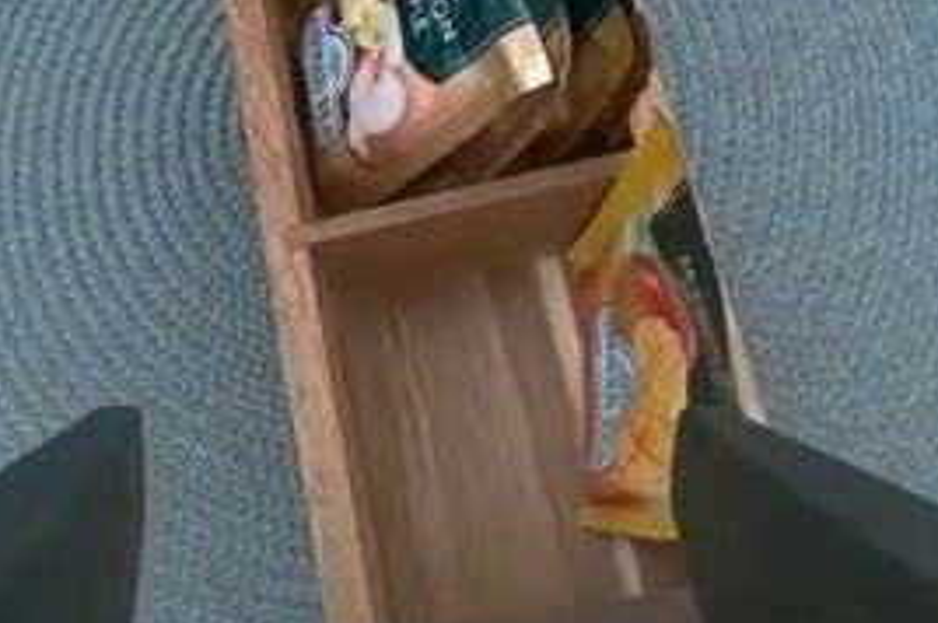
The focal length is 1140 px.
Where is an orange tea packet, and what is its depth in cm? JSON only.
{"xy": [638, 260], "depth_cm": 20.0}
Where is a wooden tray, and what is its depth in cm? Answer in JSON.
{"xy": [474, 589], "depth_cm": 22.7}
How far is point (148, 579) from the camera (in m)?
0.249
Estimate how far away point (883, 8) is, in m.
0.259
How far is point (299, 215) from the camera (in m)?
0.216
